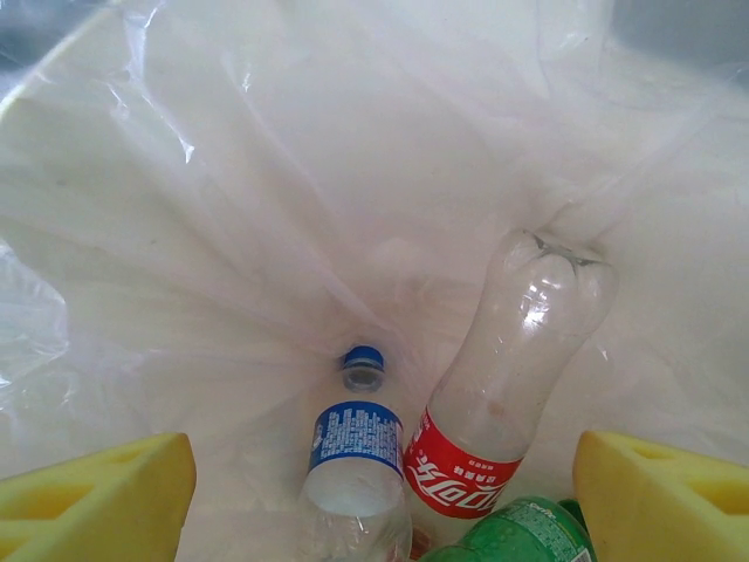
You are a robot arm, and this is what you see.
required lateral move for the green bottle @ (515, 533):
right
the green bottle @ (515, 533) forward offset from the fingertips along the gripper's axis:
8.4 centimetres
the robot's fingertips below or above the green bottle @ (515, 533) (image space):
above
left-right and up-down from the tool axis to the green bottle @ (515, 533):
right by 6.9 centimetres and down by 14.4 centimetres
